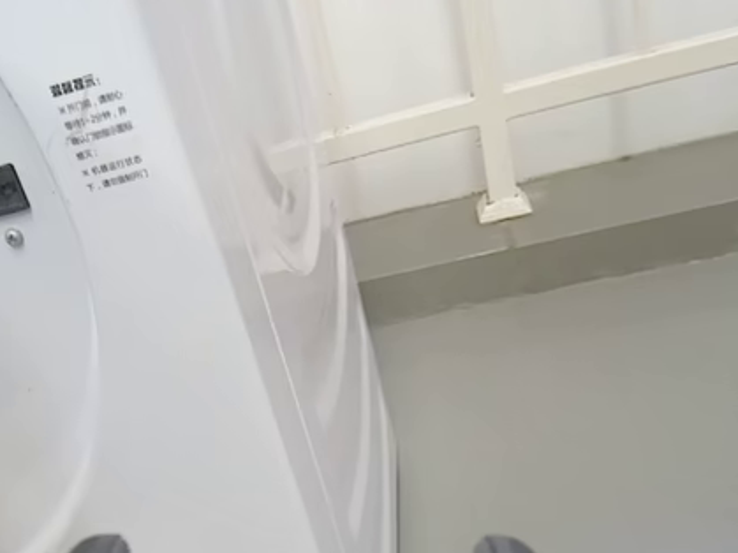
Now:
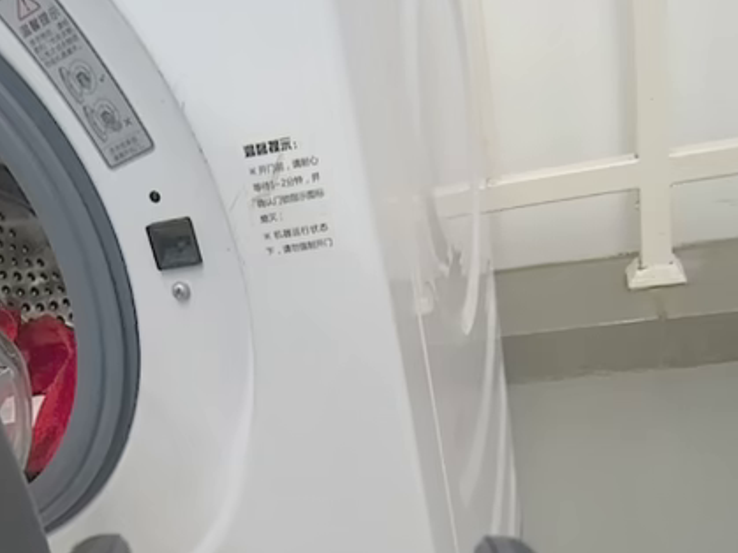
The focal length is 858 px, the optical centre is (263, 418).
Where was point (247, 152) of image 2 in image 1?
[54, 92]
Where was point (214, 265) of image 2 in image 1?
[41, 207]
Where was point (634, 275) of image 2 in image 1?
[484, 211]
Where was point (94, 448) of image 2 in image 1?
out of view
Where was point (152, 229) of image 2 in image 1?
out of view
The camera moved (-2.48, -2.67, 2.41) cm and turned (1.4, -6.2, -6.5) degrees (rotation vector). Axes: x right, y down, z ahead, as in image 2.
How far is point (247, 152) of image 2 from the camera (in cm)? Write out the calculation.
Same point in image 1: (54, 92)
Lens distortion: small
Without the rotation = (54, 92) rotated by (-1.4, 6.2, 6.5) degrees = (187, 106)
Parallax in x = 187 − 247 = -60 px
Pixels from centre = 187 − 263 = -76 px
Depth = (focal length × move right − pixels from centre × move ahead) / parallax = (858 × (-2.48) − (-76) × 2.41) / (-60) = (-2127.84 − (-183.16)) / (-60) = -1944.68 / (-60) = 32.4 cm
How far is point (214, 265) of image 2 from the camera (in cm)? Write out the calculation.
Same point in image 1: (41, 207)
Lens distortion: small
Without the rotation = (41, 207) rotated by (-1.4, 6.2, 6.5) degrees = (162, 215)
Parallax in x = 162 − 214 = -52 px
Pixels from centre = 162 − 263 = -101 px
Depth = (focal length × move right − pixels from centre × move ahead) / parallax = (858 × (-2.48) − (-101) × 2.41) / (-52) = (-2127.84 − (-243.41)) / (-52) = -1884.43 / (-52) = 36.2 cm
